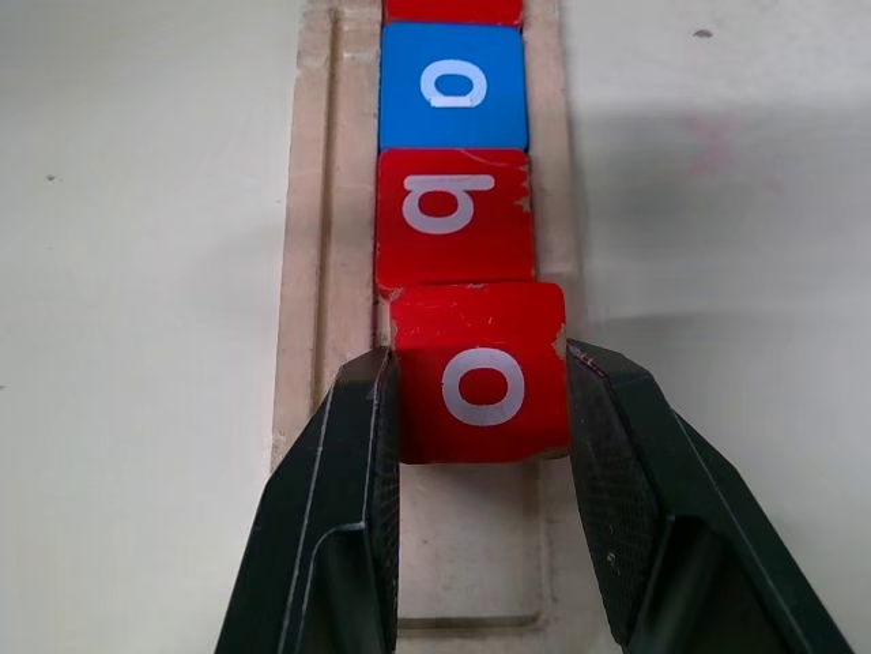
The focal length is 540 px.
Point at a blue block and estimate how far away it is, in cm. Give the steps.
Pixel: (467, 67)
Edges: (381, 86), (524, 86)
Span in pixels = 524 − 381 = 143 px
True span ≈ 3.2 cm
Distance = focal length × true span / span in pixels = 540 × 3.2 / 143 = 12.1 cm
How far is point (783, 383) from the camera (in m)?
0.113
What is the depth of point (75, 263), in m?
0.119
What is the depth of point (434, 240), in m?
0.110
